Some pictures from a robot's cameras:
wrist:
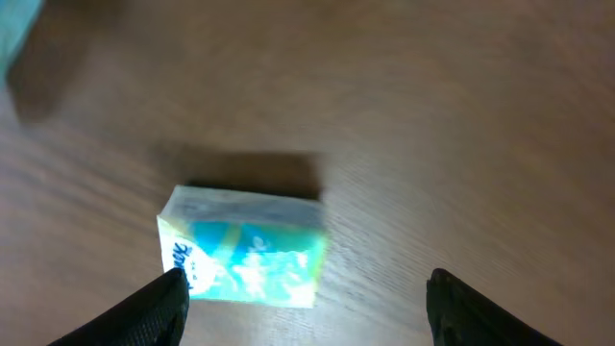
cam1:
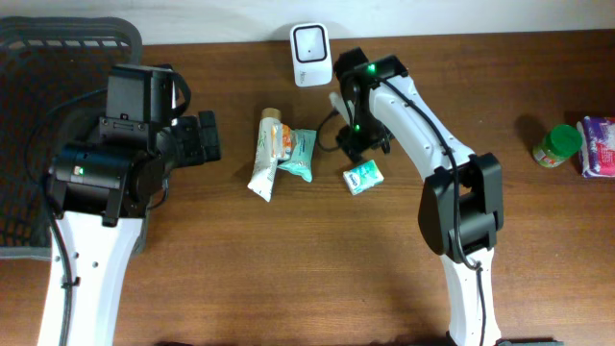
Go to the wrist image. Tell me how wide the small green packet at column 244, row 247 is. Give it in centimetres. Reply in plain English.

It's about 7.0 centimeters across.

